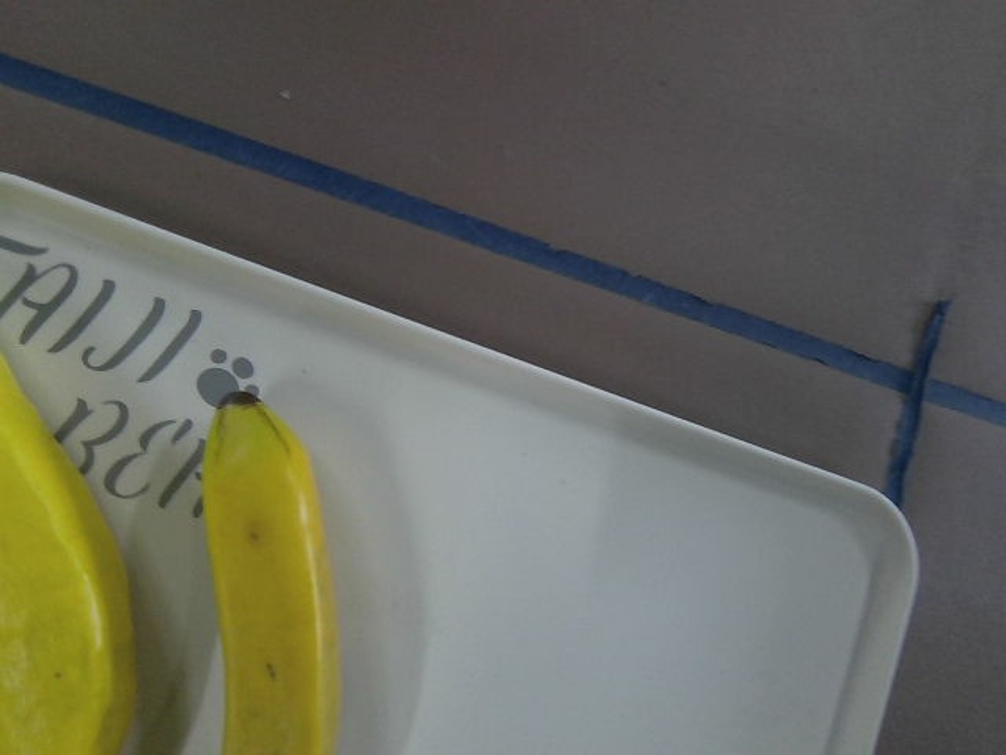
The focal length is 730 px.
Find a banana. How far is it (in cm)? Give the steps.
Location: (274, 589)
Edges: (213, 578), (329, 569)
Size in the image = sqrt((329 - 213)^2 + (578 - 569)^2) = 116 px
Actual size: about 3.3 cm
Depth = focal length * actual size / size in the image = 730 * 3.3 / 116 = 20.8 cm
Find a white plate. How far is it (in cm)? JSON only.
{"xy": [582, 573], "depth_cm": 26.5}
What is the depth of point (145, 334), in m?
0.239
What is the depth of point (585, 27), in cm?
28.3
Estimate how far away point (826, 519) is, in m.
0.287
